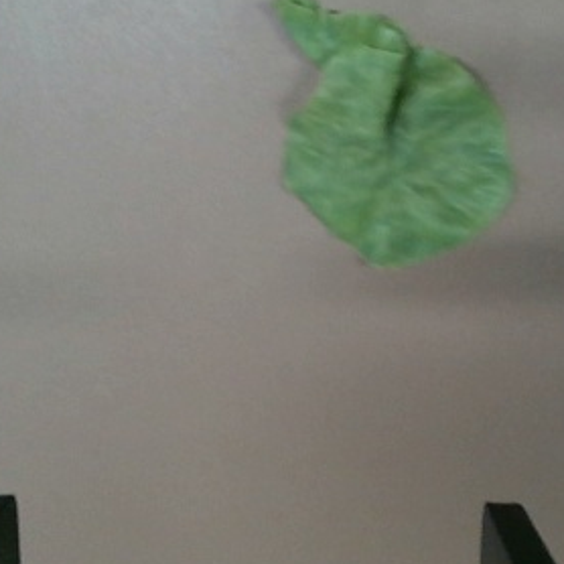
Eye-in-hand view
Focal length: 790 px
Operator: From this photo, how wide is the leaf? Use a full sentence.
Robot: The true width of the leaf is 4.1 in.
Operator: The leaf is how far from the camera? Use a full sentence.
Robot: The range from the camera to the leaf is 15.3 in.
